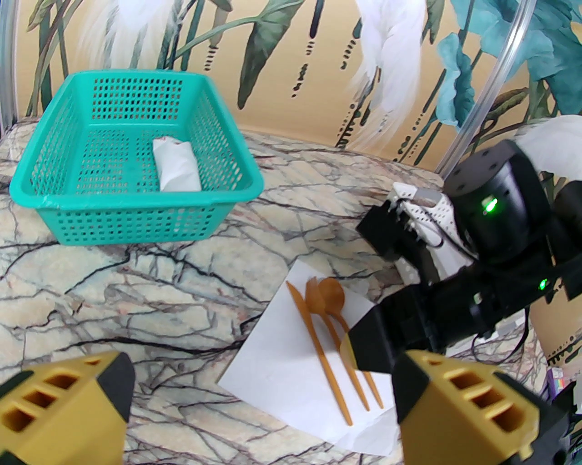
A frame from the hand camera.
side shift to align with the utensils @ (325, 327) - right: 0.083 meters
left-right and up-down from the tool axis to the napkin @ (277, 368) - right: 0.023 meters and down: 0.173 meters
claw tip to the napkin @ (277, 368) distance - 0.212 meters
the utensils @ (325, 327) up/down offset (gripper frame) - down: 0.173 meters
